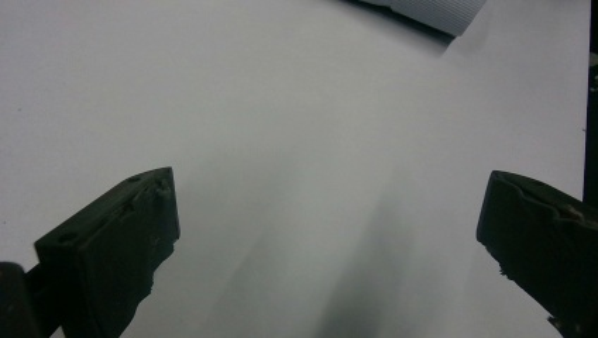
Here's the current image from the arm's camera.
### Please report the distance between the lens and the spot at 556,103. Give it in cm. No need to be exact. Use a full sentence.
The spot at 556,103 has a depth from the camera of 20 centimeters.

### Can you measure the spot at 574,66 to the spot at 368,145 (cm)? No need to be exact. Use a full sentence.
distance from the spot at 574,66 to the spot at 368,145 is roughly 19 centimeters

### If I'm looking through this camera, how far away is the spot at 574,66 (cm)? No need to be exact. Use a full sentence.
From where the picture was taken, the spot at 574,66 is about 23 centimeters away.

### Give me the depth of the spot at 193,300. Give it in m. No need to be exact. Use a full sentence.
The z-distance from the camera to the spot at 193,300 is 0.12 meters.

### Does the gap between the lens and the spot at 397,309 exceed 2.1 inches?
yep

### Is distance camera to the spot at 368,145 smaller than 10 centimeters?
nope

